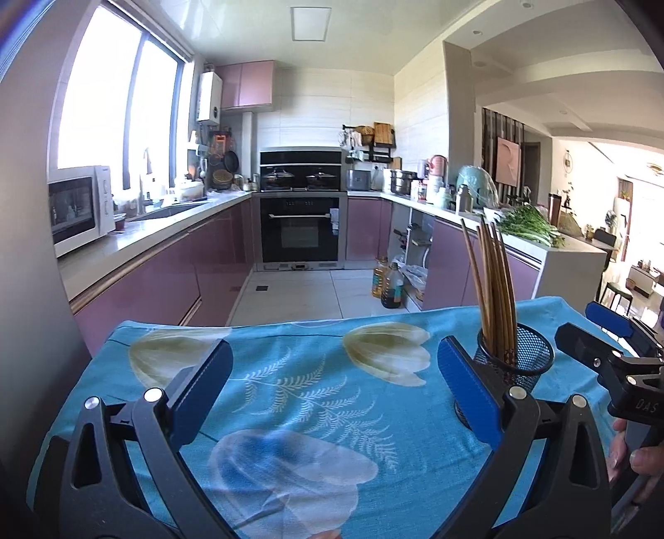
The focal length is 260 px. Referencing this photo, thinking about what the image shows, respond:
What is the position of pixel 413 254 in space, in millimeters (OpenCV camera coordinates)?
(579, -101, 1824)

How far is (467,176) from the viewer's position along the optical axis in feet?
5.036

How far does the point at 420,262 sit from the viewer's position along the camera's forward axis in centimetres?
177.9

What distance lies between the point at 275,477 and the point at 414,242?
5.861 ft

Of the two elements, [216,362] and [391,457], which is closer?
[216,362]

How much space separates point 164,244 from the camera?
0.747 m

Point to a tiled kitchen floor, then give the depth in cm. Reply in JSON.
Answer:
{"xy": [315, 291], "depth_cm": 213.6}

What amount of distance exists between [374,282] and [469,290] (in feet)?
3.381

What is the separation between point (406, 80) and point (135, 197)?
268.3cm

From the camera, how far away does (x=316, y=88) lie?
2379 mm

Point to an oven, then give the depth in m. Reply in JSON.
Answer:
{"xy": [302, 224], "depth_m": 2.379}

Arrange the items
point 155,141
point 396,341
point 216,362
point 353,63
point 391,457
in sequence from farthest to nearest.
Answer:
point 353,63
point 155,141
point 396,341
point 391,457
point 216,362

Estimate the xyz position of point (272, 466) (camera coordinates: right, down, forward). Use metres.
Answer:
(-0.054, 0.173, 0.168)

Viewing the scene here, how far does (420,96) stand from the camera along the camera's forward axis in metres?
1.897

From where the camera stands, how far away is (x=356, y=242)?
2516 millimetres

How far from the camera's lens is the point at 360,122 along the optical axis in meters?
2.580

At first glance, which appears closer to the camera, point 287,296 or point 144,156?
point 144,156

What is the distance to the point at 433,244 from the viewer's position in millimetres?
1432

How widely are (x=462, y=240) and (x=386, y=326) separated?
3.093 ft

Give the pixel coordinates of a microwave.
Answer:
(79, 207)
